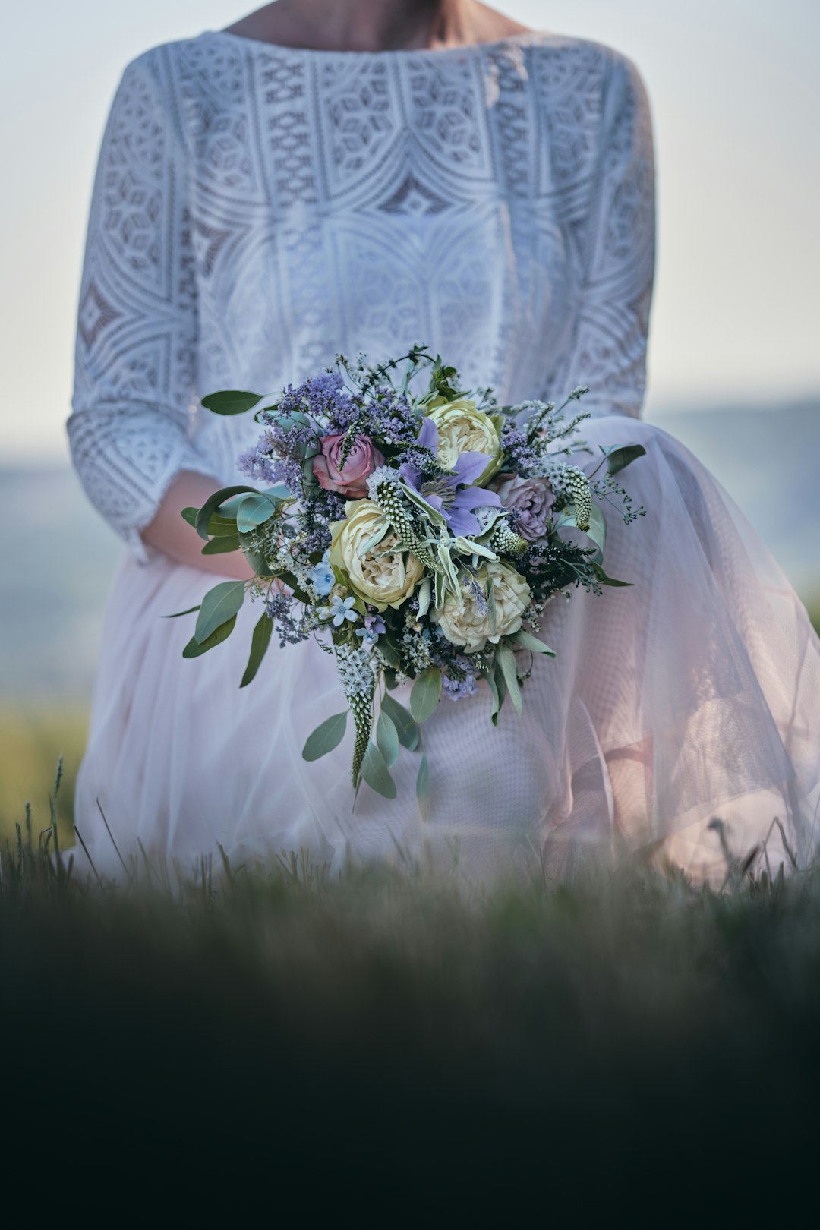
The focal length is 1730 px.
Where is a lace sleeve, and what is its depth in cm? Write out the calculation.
Location: (137, 313)
Opposite edges: (137, 557), (148, 52)
Size in pixels = √((148 − 137)² + (557 − 52)²) = 505 px
True size ≈ 41.1 cm
Distance from the camera = focal length × true size / size in pixels = 1730 × 41.1 / 505 = 140.8 cm
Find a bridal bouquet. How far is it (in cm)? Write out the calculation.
Location: (406, 540)
Opposite edges: (184, 651), (642, 448)
Size in pixels = √((642 − 184)² + (651 − 448)²) = 501 px
True size ≈ 32.1 cm
Distance from the camera = focal length × true size / size in pixels = 1730 × 32.1 / 501 = 110.8 cm
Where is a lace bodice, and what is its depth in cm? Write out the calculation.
Location: (353, 239)
Opposite edges: (77, 317), (653, 160)
Size in pixels = √((653 − 77)² + (317 − 160)²) = 597 px
True size ≈ 49.2 cm
Distance from the camera = focal length × true size / size in pixels = 1730 × 49.2 / 597 = 142.6 cm
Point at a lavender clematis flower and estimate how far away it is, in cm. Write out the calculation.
Location: (452, 486)
Opposite edges: (418, 433), (480, 529)
Size in pixels = √((480 − 418)² + (529 − 433)²) = 114 px
True size ≈ 7.2 cm
Distance from the camera = focal length × true size / size in pixels = 1730 × 7.2 / 114 = 109.3 cm
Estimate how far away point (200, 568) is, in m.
1.372
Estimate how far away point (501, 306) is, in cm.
142.3
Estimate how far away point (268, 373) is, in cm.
143.2
